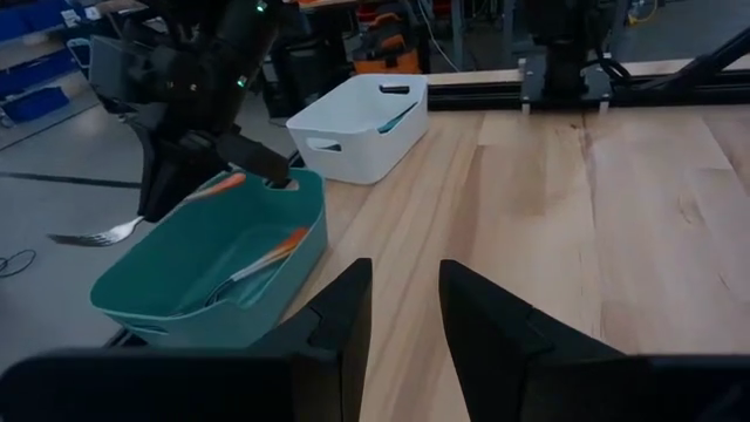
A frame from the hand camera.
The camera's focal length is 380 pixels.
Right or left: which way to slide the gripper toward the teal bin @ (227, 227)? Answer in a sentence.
The teal bin @ (227, 227) lies to the gripper's left.
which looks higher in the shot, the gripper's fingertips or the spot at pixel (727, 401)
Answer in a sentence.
The gripper's fingertips are higher in the shot.
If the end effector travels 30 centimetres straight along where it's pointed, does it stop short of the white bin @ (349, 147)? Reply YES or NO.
YES
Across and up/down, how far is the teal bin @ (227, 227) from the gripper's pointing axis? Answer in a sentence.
The sideways and vertical offset from the gripper's axis to the teal bin @ (227, 227) is 18.4 centimetres to the left and 10.8 centimetres down.
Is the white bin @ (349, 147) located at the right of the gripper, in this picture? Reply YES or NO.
NO
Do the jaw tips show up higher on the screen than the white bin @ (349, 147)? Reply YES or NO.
NO.
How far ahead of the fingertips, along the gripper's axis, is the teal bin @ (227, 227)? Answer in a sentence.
Ignoring sideways offset, the teal bin @ (227, 227) is ahead of the fingertips along the approach axis by 30.8 centimetres.
